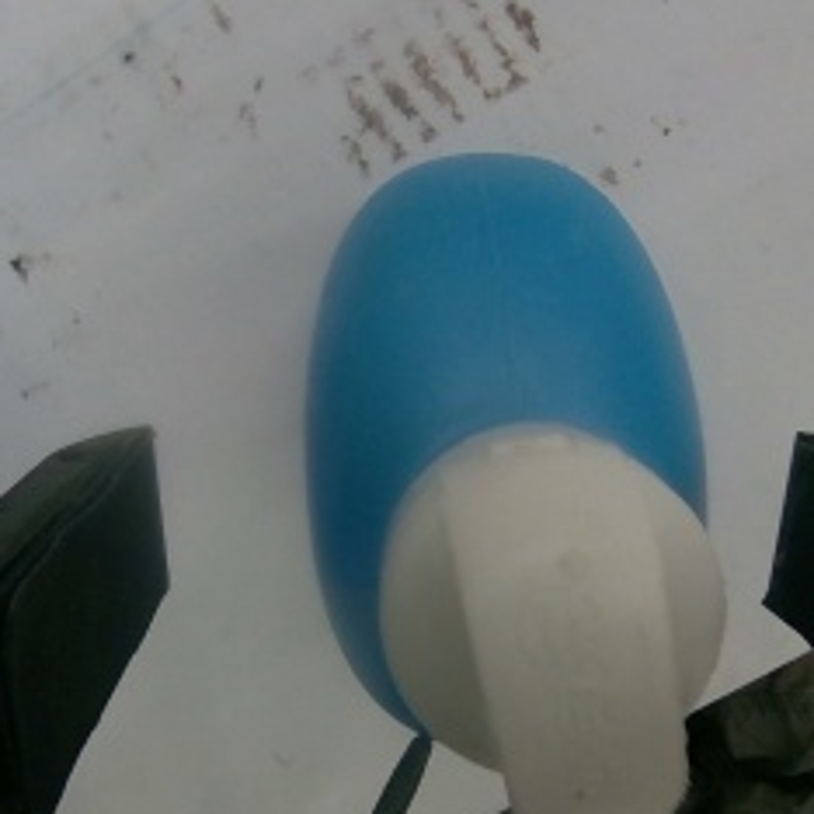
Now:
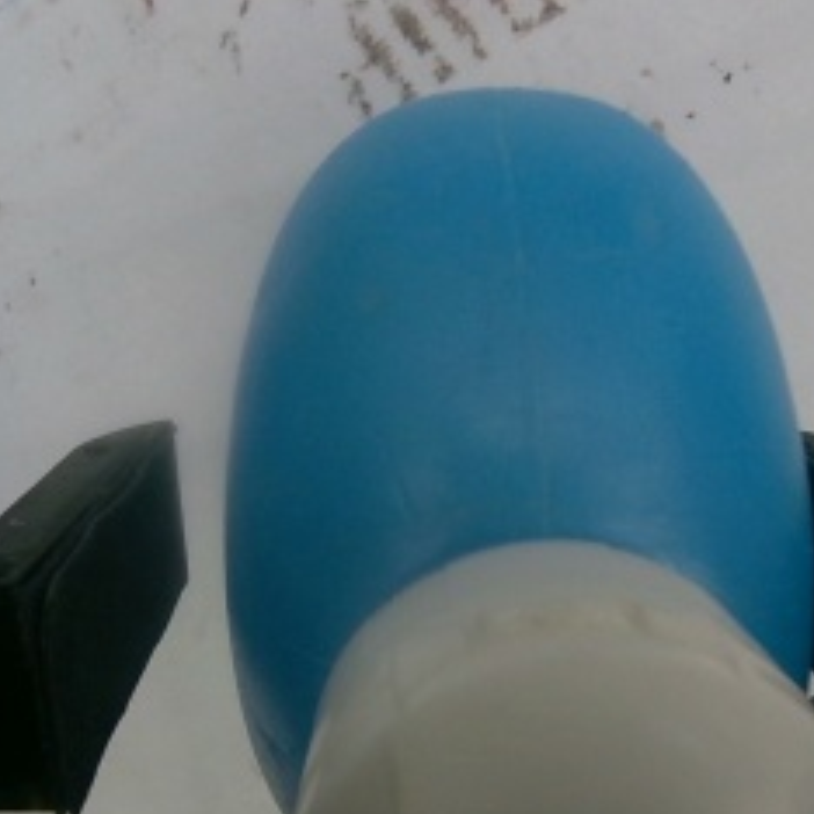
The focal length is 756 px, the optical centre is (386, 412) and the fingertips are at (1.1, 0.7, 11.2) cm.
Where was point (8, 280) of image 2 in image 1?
[55, 320]
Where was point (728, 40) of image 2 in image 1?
[665, 101]
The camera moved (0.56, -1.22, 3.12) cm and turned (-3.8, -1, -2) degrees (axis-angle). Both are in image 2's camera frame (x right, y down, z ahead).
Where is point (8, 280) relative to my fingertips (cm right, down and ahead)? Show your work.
Match in image 1: (55, 320)
Lens distortion: small
Corrected for the turn = (55, 320) rotated by (3.8, 1, 2) degrees = (71, 258)
Disparity in x = 71 − 8 = 63 px
Pixels from centre = 71 − 386 = -315 px
Depth = (focal length × move right − pixels from centre × move ahead) / disparity = (756 × 0.56 − (-315) × 3.12) / 63 = (423.36 − (-982.8)) / 63 = 1406.16 / 63 = 22.3 cm
Right of the camera = (x − centre x) × depth / focal length = (8 − 386) × 22.3 / 756 = -11.2 cm
Down from the camera = (y − centre y) × depth / focal length = (280 − 412) × 22.3 / 756 = -3.9 cm
From the fingertips = (right, down, depth) − fingertips = (-11.2, -3.9, 22.3) − (1.1, 0.7, 11.2) = (-12.3, -4.6, 11.1) cm
Would the fingertips close on that exact spot? no
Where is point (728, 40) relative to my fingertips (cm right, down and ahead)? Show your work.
Match in image 1: (665, 101)
Lens distortion: small
Corrected for the turn = (665, 101) rotated by (3.8, 1, 2) degrees = (701, 49)
Disparity in x = 701 − 728 = -27 px
Pixels from centre = 701 − 386 = 315 px
Depth = (focal length × move right − pixels from centre × move ahead) / disparity = (756 × 0.56 − 315 × 3.12) / (-27) = (423.36 − 982.8) / (-27) = -559.44 / (-27) = 20.7 cm
Right of the camera ≈ 9.5 cm
Down from the camera ≈ -10.3 cm
From the fingertips = (right, down, depth) − fingertips = (9.5, -10.3, 20.7) − (1.1, 0.7, 11.2) = (8.4, -11.0, 9.5) cm
Would the fingertips close on that exact spot? no
